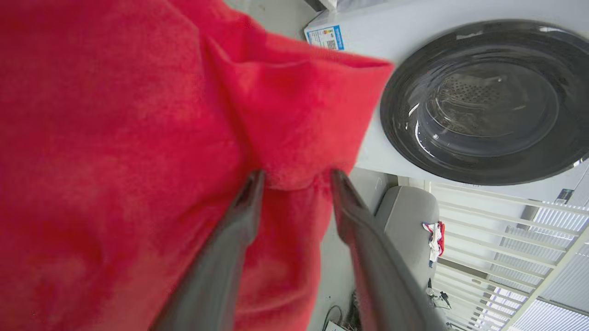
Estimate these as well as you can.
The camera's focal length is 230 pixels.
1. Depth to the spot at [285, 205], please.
The camera is 13.1 cm from the spot at [285, 205].
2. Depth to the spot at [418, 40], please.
The camera is 45.3 cm from the spot at [418, 40].
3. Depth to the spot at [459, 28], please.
The camera is 42.8 cm from the spot at [459, 28].
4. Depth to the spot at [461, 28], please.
The camera is 42.7 cm from the spot at [461, 28].
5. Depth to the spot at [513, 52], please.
The camera is 40.1 cm from the spot at [513, 52].
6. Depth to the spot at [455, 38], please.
The camera is 43.3 cm from the spot at [455, 38].
